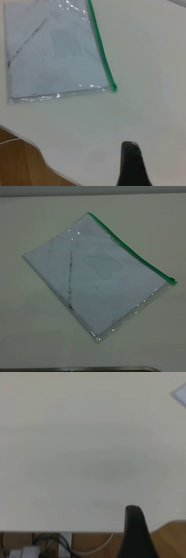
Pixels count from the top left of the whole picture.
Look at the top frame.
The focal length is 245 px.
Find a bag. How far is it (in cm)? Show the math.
Location: (50, 53)
Edges: (6, 52), (95, 40)
Size in the image = √((95 - 6)² + (52 - 40)²) = 90 px
True size ≈ 21.9 cm
Depth = focal length · true size / size in the image = 245 · 21.9 / 90 = 59.6 cm
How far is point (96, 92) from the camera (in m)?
0.55
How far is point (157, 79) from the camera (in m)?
0.58
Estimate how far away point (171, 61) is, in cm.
60.9
